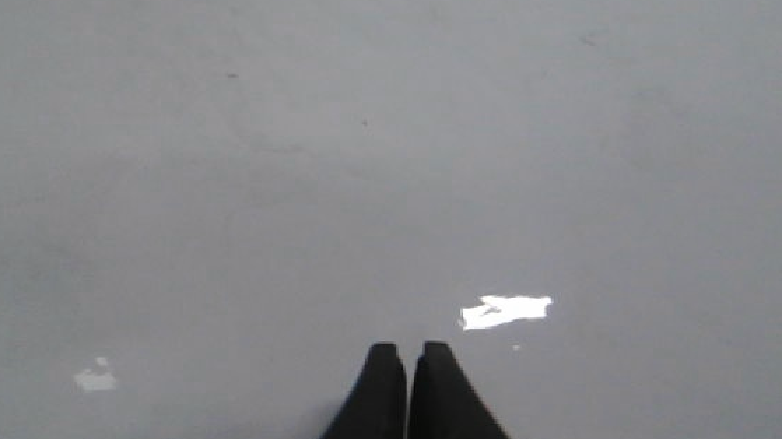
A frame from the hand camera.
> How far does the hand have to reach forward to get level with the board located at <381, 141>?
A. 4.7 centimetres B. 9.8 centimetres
A
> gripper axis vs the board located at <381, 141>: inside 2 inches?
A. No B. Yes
B
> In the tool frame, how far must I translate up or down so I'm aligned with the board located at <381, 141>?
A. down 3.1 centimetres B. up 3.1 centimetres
B
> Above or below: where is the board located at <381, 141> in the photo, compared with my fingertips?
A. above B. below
A
